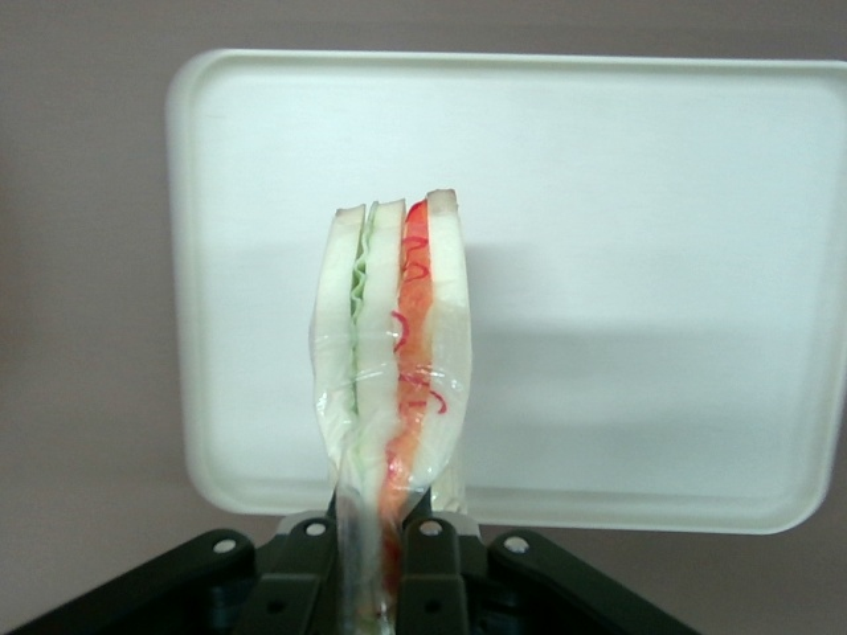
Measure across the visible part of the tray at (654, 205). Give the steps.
Physical size ≈ 27.3 cm
Edge pixels: (501, 523), (511, 56)
Size in pixels = √((511 - 501)² + (523 - 56)²) = 467 px
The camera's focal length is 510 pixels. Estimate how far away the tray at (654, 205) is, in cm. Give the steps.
Distance from the camera = focal length × physical size / size in pixels = 510 × 27.3 / 467 = 29.8 cm
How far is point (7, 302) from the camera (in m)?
0.309
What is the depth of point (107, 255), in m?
0.302
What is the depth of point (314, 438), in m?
0.316
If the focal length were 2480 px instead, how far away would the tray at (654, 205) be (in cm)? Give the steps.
Distance from the camera = focal length × physical size / size in pixels = 2480 × 27.3 / 467 = 145.0 cm
